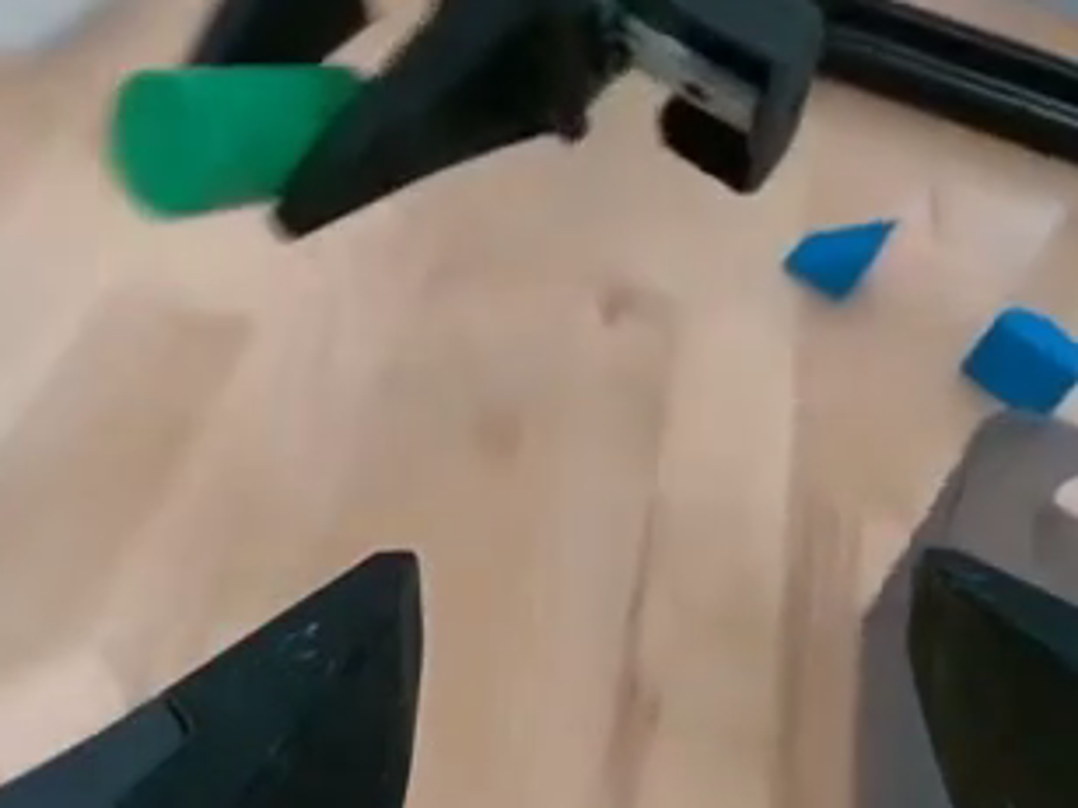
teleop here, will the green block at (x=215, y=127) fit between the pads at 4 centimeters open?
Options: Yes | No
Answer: Yes
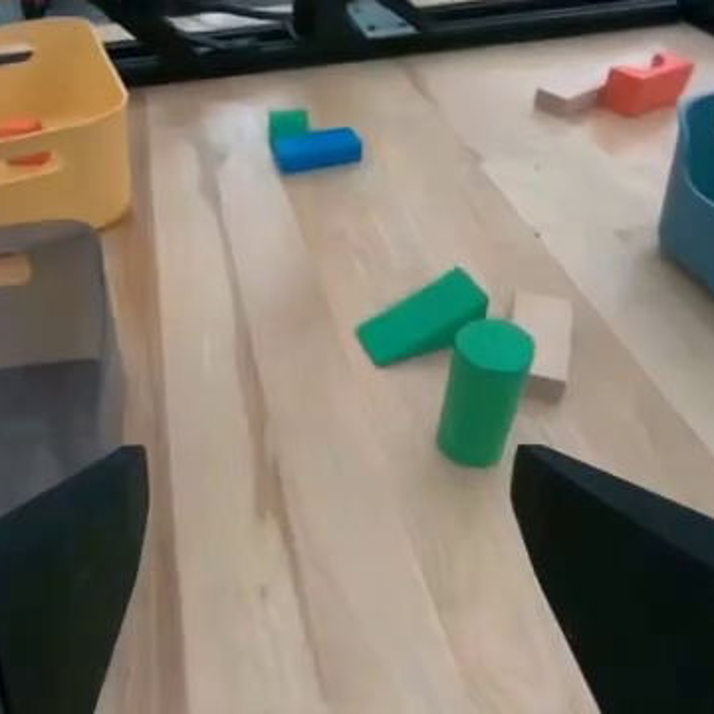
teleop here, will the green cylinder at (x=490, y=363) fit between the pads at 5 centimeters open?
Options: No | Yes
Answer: Yes
